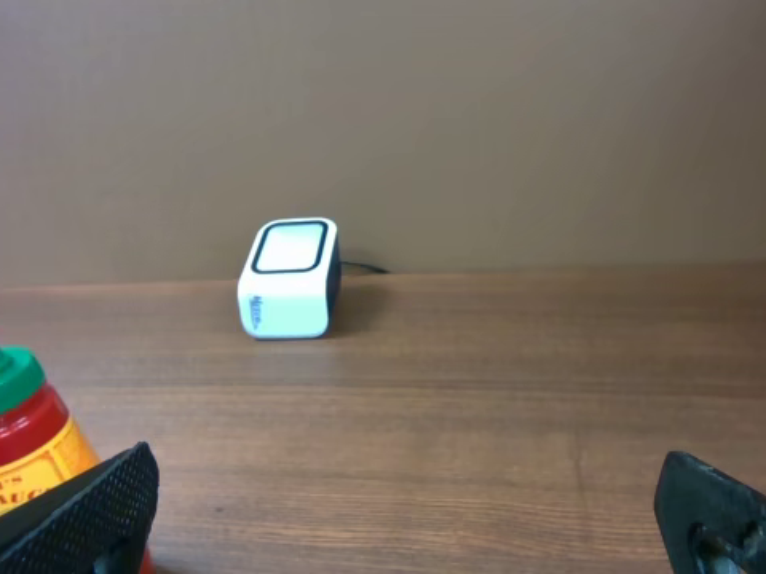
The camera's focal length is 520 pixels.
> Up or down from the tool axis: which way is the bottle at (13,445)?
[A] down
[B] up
[A]
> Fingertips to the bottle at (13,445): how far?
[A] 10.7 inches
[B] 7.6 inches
[B]
